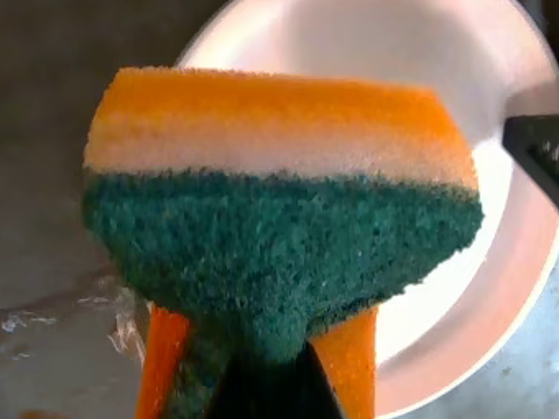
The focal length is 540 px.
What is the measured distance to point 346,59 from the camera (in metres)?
0.21

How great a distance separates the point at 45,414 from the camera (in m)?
0.20

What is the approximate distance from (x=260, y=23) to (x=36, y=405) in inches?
6.41

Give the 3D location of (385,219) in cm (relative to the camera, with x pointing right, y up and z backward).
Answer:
(1.6, -0.1, -7.9)

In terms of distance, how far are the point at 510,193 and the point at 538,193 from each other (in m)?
0.01

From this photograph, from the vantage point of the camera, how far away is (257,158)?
0.250 feet

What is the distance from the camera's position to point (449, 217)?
0.08m

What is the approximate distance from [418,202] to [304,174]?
0.02 m

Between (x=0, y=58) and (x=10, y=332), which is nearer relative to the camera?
(x=0, y=58)

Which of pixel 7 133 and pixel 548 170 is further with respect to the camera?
pixel 548 170

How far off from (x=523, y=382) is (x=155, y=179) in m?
0.27

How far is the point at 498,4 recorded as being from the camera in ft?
0.71

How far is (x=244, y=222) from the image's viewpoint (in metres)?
0.07

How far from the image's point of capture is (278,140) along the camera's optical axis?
0.08 metres

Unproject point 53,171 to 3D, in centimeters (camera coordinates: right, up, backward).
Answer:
(-7.8, 1.3, -18.3)

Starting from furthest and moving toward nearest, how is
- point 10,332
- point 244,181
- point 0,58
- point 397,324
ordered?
point 397,324 → point 10,332 → point 0,58 → point 244,181

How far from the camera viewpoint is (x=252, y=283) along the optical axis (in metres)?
0.08

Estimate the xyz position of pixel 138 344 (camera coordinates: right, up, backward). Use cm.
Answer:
(-5.4, -5.2, -20.8)

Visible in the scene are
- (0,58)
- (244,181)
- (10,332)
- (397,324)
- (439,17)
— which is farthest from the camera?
(397,324)

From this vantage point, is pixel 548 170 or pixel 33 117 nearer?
pixel 33 117

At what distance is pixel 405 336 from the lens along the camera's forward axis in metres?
0.25

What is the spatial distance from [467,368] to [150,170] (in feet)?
0.73

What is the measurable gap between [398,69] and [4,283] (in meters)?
0.17
